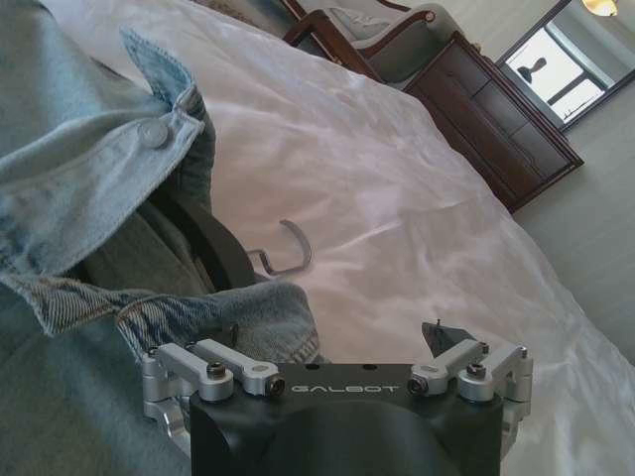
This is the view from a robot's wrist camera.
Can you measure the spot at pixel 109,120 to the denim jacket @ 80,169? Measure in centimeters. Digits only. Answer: 3
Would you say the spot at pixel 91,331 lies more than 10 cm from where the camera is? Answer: Yep.
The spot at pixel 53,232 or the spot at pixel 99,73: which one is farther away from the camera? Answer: spot at pixel 99,73
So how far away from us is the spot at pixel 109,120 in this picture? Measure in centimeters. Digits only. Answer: 21
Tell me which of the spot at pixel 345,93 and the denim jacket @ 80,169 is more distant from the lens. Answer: spot at pixel 345,93
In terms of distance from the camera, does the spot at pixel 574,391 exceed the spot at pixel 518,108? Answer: Nope.
